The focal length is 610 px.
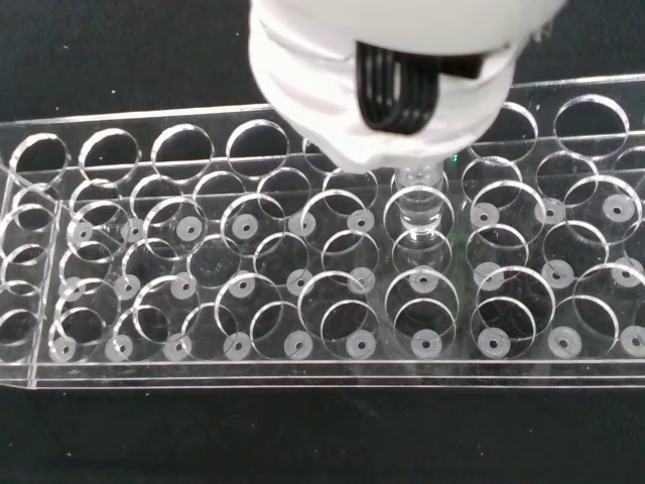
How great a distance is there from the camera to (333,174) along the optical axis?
24.7cm

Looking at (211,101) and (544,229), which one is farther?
(211,101)

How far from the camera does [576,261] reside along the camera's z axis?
0.738 feet

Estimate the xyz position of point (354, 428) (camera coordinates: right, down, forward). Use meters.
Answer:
(0.010, 0.067, 0.223)

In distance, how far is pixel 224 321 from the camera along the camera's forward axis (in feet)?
0.79

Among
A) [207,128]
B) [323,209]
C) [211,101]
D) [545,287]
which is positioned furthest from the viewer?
[211,101]

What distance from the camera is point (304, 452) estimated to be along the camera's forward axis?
22.3cm

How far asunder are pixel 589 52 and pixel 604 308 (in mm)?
108

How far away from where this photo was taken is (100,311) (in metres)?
0.25

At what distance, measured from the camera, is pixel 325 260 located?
241mm

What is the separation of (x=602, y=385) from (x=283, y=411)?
112 millimetres

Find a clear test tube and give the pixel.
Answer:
(419, 210)

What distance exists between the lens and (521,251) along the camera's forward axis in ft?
0.75

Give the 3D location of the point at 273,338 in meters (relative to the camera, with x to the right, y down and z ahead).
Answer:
(-0.020, 0.036, 0.235)

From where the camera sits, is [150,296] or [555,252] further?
[150,296]

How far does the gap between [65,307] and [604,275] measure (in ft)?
0.68

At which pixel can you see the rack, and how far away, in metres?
(202, 303), 0.244 metres

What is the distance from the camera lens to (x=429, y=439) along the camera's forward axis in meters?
0.22

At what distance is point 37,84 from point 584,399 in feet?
0.89
